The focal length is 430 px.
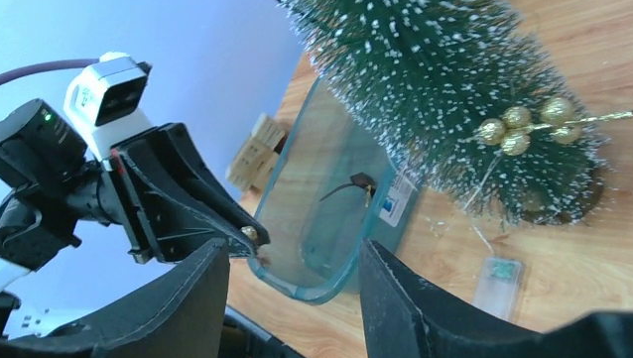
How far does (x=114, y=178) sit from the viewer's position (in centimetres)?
31.1

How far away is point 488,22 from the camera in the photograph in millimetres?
207

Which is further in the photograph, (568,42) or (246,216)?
(568,42)

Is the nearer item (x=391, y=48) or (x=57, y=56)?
(x=391, y=48)

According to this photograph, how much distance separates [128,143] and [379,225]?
27.6cm

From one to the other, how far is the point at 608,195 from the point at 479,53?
251mm

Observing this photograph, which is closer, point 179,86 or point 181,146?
point 181,146

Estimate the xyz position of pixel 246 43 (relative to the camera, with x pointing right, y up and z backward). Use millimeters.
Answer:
(-159, 307, -965)

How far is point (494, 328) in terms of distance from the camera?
0.068m

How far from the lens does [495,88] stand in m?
0.228

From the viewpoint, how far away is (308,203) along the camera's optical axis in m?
0.710

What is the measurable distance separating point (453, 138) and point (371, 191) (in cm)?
33.8

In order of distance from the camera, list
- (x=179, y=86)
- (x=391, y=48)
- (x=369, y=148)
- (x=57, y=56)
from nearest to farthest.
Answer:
(x=391, y=48)
(x=369, y=148)
(x=57, y=56)
(x=179, y=86)

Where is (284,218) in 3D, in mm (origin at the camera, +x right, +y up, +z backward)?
(-56, -69, -730)

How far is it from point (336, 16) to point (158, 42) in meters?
0.768

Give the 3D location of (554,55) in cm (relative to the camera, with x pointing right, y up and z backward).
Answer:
(25.8, 13.5, -48.1)

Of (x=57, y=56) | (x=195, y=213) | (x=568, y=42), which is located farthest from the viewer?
(x=57, y=56)

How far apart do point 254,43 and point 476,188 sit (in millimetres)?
785

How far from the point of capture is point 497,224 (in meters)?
0.441

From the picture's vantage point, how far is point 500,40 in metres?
0.215

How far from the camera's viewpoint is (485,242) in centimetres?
44.3

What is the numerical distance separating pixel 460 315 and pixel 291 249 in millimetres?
625

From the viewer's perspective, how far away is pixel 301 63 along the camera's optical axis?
98.2cm
